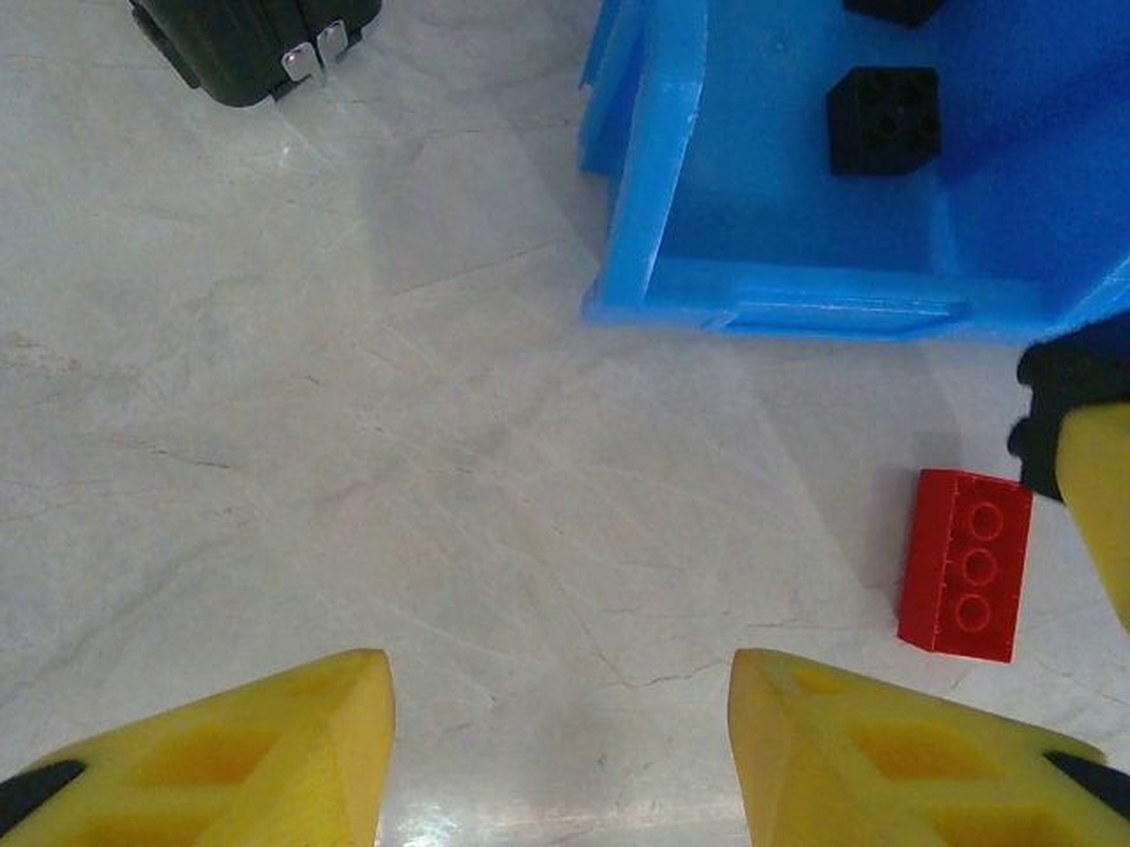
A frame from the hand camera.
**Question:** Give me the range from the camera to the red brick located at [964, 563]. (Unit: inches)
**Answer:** 9.5

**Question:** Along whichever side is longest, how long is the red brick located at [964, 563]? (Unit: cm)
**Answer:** 6.3

